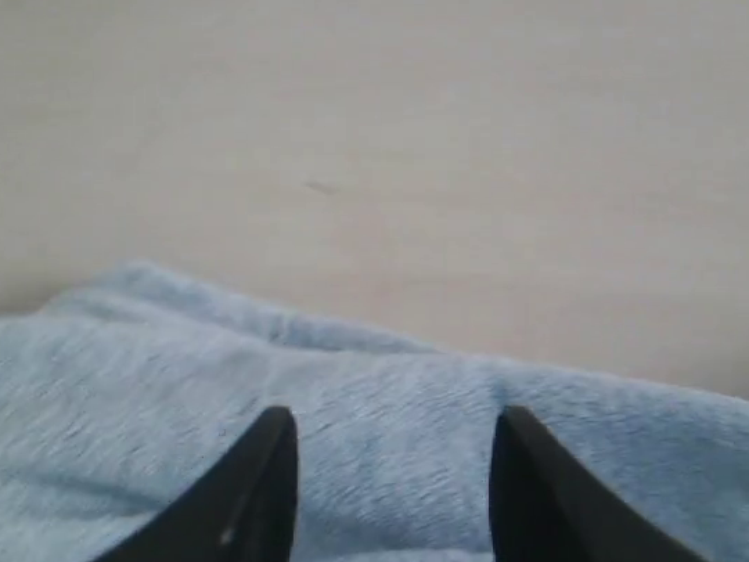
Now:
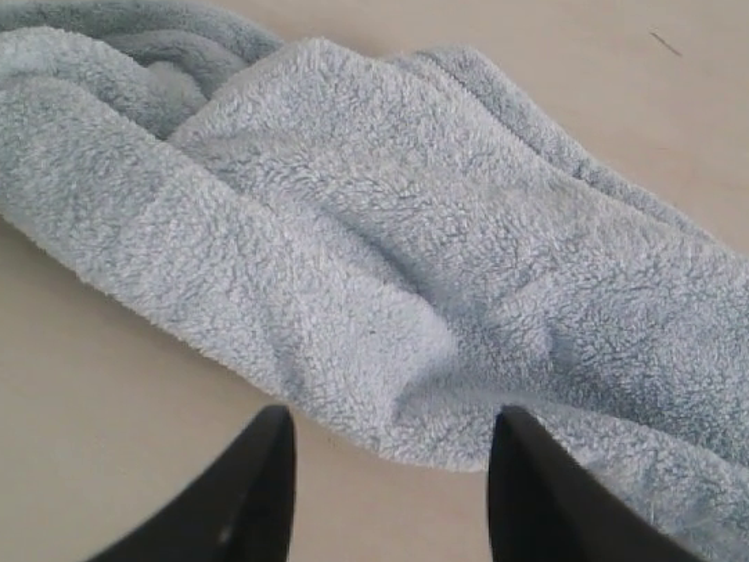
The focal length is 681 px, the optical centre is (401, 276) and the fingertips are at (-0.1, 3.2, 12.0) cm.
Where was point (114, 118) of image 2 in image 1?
out of view
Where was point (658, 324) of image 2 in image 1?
[364, 449]
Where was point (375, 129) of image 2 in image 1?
[37, 378]
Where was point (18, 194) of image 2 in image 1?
out of view
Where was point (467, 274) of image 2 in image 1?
[167, 479]
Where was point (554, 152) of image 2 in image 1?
[248, 318]
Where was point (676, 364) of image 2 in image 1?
[398, 478]
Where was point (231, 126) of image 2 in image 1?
out of view
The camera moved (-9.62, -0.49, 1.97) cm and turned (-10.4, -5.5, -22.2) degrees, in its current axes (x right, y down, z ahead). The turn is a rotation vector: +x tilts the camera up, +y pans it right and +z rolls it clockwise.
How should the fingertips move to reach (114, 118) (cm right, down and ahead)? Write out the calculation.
Match in image 1: out of view, so can't triangulate
Estimated depth ~ 23.7 cm
Right of the camera = (x - centre x) * depth / focal length = (114 - 401) * 23.7 / 681 = -10.0 cm
Down from the camera = (y - centre y) * depth / focal length = (118 - 276) * 23.7 / 681 = -5.5 cm
From the fingertips = (right, down, depth) - fingertips = (-10.0, -5.5, 23.7) - (-0.1, 3.2, 12.0) = (-9.9, -8.7, 11.7) cm
Between the fingers? no
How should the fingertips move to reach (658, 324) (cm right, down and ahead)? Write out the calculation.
Match in image 1: (364, 449)
Lens distortion: small
Corrected for the turn = (364, 449) rotated by (10.4, 5.5, 22.2) degrees = (391, 311)
Shift in x = 391 - 658 = -267 px
Pixels from centre = 391 - 401 = -10 px
Depth = (focal length * move right - pixels from centre * move ahead) / shift = (681 * (-9.62) - (-10) * 1.97) / (-267) = (-6551.22 - (-19.7)) / (-267) = -6531.52 / (-267) = 24.5 cm
Right of the camera = (x - centre x) * depth / focal length = (658 - 401) * 24.5 / 681 = 9.2 cm
Down from the camera = (y - centre y) * depth / focal length = (324 - 276) * 24.5 / 681 = 1.7 cm
From the fingertips = (right, down, depth) - fingertips = (9.2, 1.7, 24.5) - (-0.1, 3.2, 12.0) = (9.3, -1.5, 12.5) cm
Between the fingers? no
